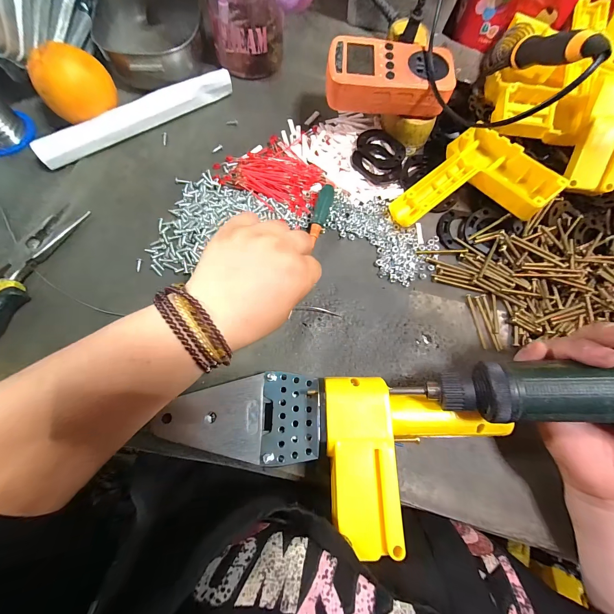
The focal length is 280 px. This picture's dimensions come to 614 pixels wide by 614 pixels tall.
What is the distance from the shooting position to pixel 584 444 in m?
0.196

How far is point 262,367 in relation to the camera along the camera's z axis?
0.260 meters

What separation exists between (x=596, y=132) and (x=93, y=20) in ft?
1.939

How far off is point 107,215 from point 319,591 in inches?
14.43

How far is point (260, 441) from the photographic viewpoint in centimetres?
21.7

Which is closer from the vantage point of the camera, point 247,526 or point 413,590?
point 413,590

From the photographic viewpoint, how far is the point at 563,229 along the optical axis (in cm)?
30.4

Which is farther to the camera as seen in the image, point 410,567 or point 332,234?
point 332,234

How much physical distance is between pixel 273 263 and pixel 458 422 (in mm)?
183

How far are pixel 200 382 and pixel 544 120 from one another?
48.9 centimetres

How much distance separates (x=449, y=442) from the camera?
24.9 centimetres

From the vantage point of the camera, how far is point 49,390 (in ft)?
0.497

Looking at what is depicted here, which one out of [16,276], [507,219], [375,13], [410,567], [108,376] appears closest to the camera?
[108,376]

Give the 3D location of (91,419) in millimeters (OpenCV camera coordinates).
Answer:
(-119, 62, 154)

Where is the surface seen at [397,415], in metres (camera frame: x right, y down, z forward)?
(0.069, 0.083, 0.213)

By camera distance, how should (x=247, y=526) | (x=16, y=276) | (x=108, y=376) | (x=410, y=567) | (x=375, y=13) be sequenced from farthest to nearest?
1. (x=375, y=13)
2. (x=16, y=276)
3. (x=247, y=526)
4. (x=410, y=567)
5. (x=108, y=376)

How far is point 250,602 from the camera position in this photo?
164mm

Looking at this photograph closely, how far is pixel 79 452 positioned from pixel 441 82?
16.82 inches

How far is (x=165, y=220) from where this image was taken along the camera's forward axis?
0.966ft

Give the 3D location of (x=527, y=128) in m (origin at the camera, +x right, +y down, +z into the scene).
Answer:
(0.266, -0.215, 0.336)

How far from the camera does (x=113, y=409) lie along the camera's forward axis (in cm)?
15.9

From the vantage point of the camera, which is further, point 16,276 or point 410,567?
point 16,276

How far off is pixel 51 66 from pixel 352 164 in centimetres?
31.1
